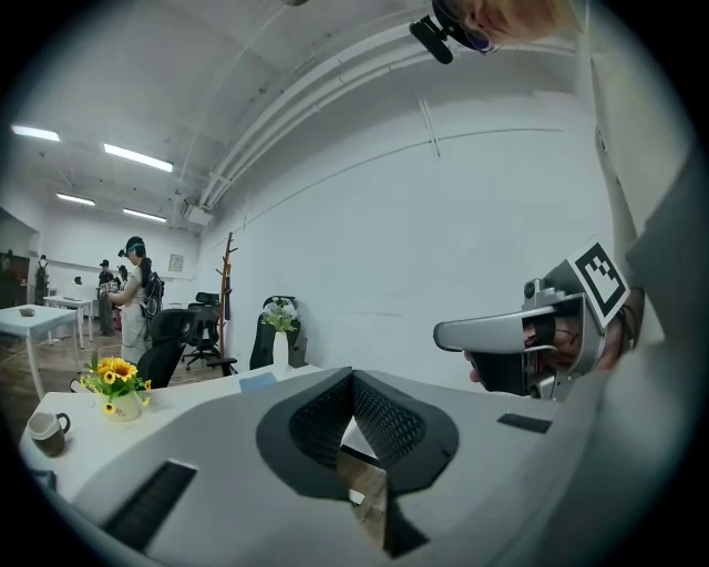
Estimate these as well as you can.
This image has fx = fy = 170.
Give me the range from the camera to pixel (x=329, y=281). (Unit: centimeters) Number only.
111.9
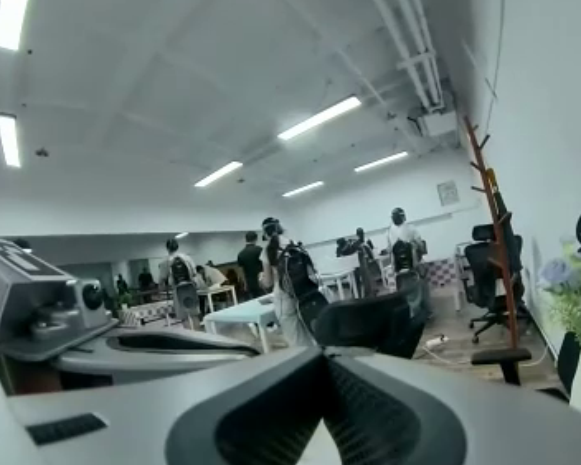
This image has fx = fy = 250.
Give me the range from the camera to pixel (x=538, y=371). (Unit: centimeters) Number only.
111.8
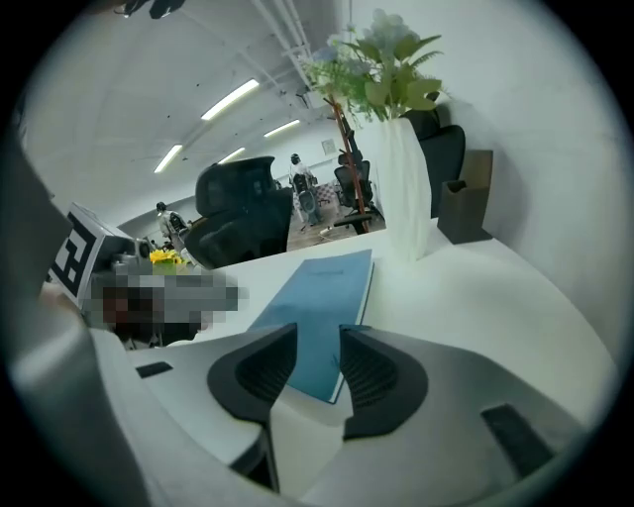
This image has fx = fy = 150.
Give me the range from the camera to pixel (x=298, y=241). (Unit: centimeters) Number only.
274.3
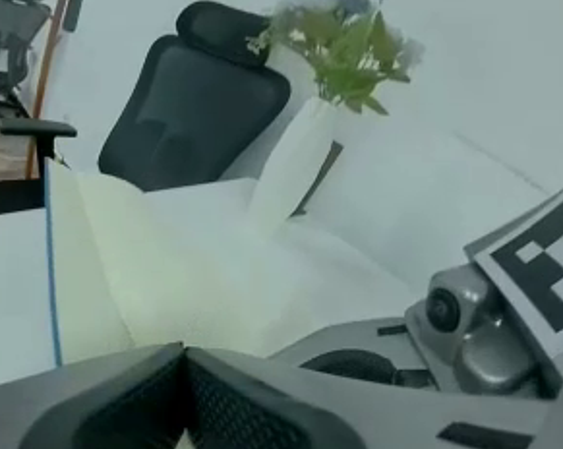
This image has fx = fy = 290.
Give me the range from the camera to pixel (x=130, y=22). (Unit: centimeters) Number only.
99.1
